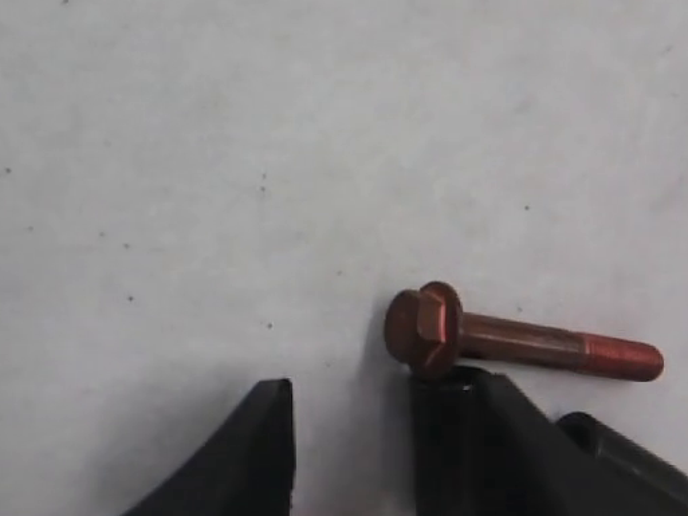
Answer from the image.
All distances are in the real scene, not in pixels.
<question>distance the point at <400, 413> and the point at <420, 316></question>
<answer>Looks like 2.6 centimetres.</answer>
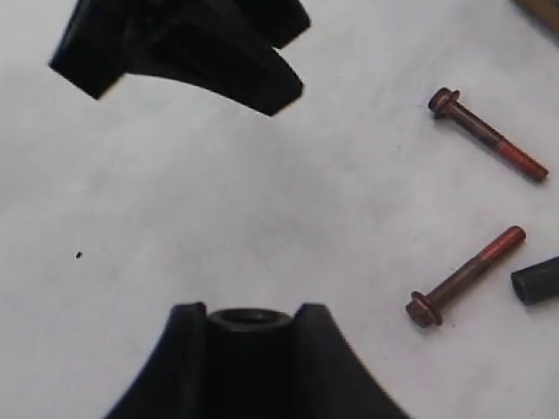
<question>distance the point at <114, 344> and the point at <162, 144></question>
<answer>Looks like 12.9 centimetres.</answer>
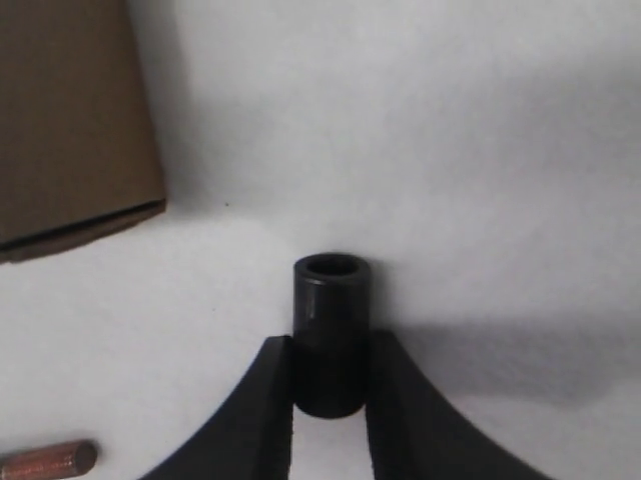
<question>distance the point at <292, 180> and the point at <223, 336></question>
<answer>Looks like 5.0 centimetres.</answer>
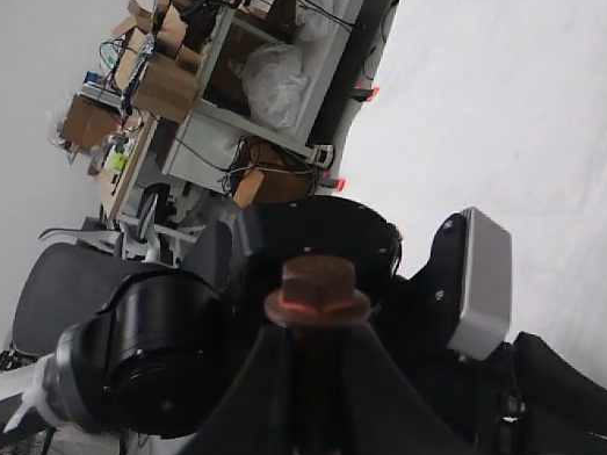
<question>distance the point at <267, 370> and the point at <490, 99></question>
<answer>Looks like 49.0 centimetres.</answer>
